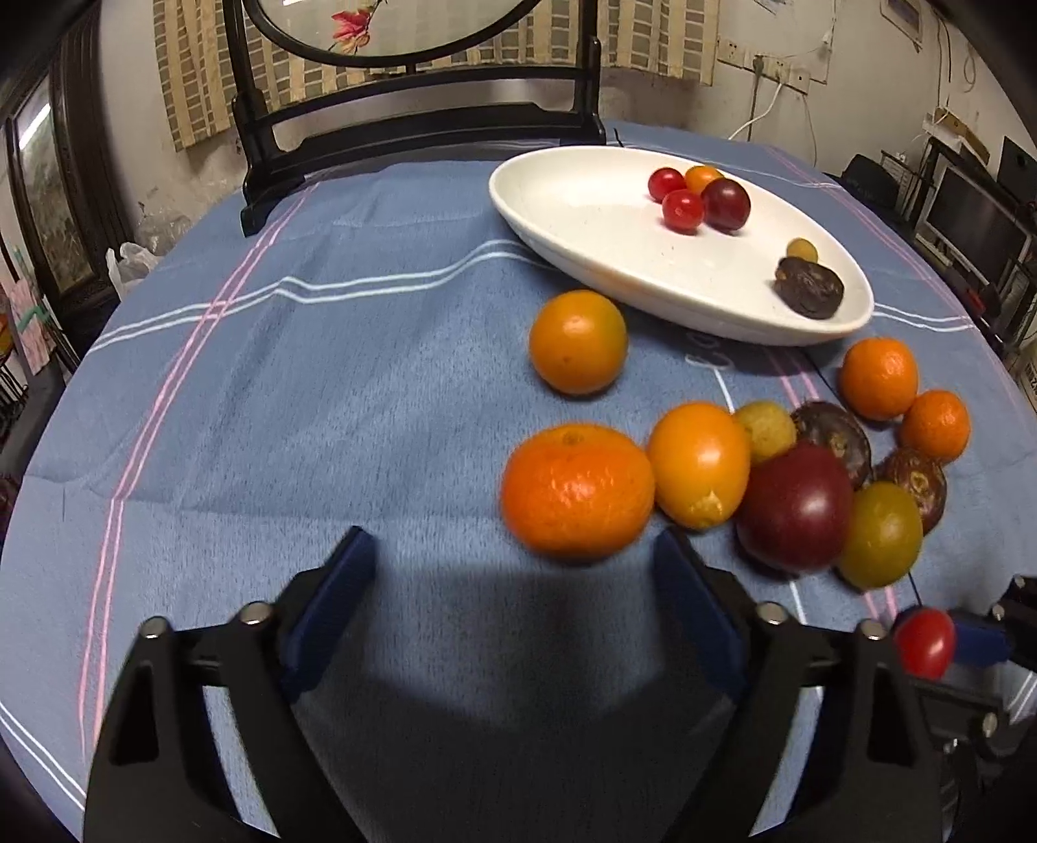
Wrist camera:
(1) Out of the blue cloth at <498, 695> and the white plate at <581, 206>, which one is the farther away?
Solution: the white plate
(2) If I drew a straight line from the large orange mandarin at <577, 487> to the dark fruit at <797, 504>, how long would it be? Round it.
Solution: 6 cm
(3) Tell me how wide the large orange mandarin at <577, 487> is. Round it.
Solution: 4 cm
